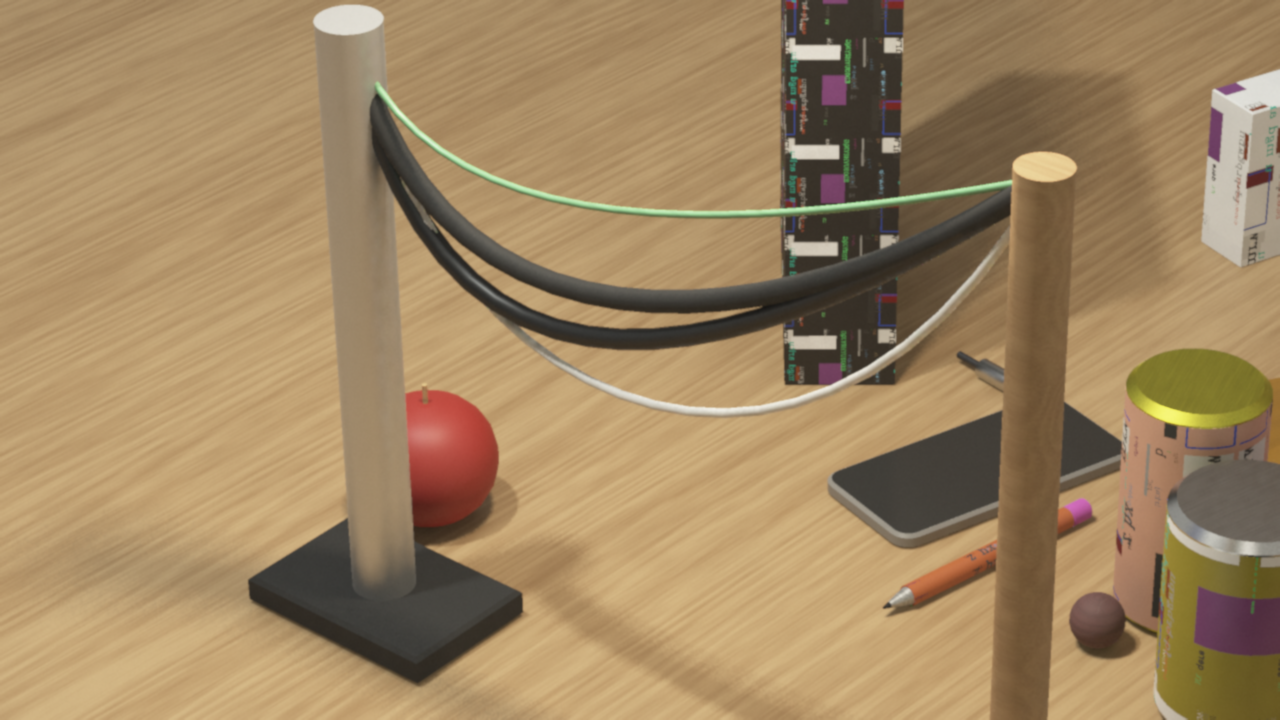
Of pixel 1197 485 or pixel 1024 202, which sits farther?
pixel 1197 485

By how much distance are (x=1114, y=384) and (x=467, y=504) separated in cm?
35.6

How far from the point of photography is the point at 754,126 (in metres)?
2.104

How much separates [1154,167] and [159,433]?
23.85 inches

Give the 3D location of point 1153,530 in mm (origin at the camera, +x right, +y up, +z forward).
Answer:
(233, -77, 1624)

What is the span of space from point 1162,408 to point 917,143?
514 millimetres

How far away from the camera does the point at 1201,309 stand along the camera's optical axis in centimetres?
191.2

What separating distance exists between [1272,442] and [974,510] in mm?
166

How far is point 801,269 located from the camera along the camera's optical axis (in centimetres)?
181.5

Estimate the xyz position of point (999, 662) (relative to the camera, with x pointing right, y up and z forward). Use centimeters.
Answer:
(14.2, -11.9, 141.0)

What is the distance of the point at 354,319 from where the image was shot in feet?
5.202

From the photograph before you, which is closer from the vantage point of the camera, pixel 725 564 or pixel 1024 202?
pixel 1024 202

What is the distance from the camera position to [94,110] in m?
2.136

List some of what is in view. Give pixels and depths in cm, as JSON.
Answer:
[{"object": "pen", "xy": [974, 562], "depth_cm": 169.2}]

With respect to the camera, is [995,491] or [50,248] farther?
[50,248]

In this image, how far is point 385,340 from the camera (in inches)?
62.74

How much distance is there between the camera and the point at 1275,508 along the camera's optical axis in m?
1.545

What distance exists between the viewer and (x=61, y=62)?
7.195 ft
